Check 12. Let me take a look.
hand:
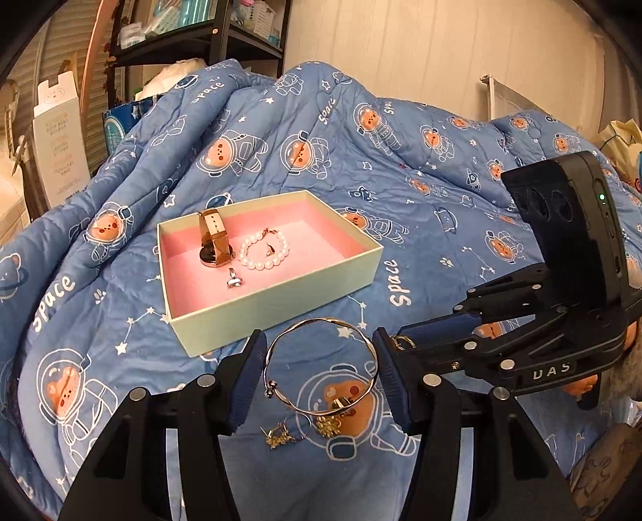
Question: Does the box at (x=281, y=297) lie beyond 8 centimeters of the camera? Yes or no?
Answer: yes

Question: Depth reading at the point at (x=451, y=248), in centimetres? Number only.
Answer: 34.8

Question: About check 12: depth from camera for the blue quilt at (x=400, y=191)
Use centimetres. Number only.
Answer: 47.9

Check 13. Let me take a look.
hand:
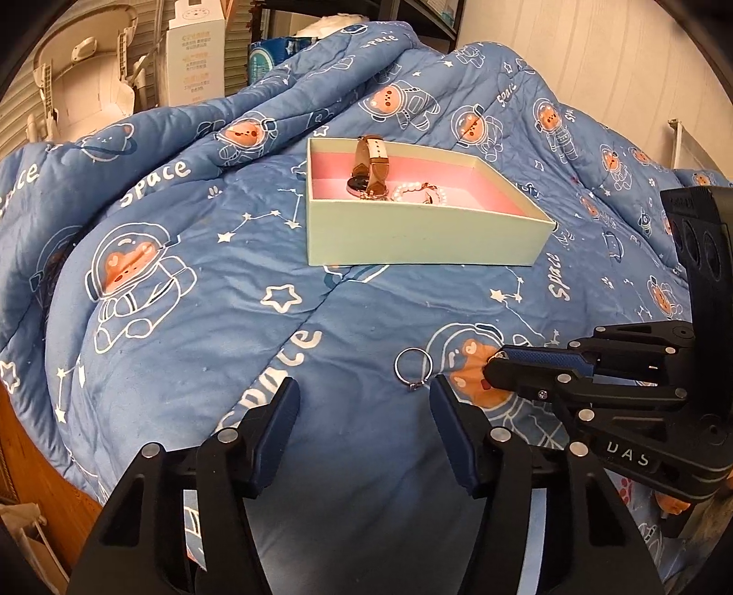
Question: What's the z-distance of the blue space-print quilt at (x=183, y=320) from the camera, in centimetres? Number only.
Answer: 12.8

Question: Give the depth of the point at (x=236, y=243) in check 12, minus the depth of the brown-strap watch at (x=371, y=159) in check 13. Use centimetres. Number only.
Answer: 6.8

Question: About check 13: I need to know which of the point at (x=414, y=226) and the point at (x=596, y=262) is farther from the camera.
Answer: point at (x=596, y=262)

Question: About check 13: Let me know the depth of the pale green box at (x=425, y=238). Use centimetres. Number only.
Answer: 18.3

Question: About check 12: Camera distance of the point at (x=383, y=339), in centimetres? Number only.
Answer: 10.8

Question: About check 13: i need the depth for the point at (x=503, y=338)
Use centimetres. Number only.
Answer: 16.4

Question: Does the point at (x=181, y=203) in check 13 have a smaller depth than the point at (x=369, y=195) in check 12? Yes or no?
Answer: yes

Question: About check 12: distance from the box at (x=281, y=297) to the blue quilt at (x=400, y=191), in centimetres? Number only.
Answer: 39.7

